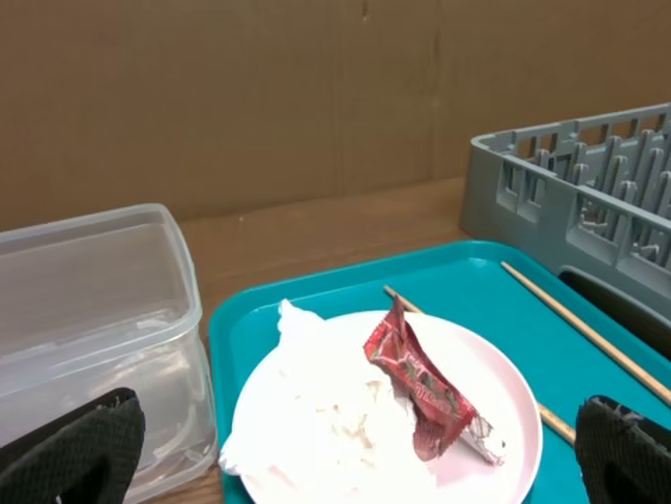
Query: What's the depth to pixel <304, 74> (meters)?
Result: 0.549 m
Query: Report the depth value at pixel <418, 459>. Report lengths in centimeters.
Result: 24.9 cm
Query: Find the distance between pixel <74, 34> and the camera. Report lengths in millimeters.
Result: 478 mm
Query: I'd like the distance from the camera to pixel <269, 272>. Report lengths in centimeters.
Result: 46.9 cm
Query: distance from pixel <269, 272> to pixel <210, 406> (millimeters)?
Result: 205 mm
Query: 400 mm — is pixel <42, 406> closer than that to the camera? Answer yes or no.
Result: yes
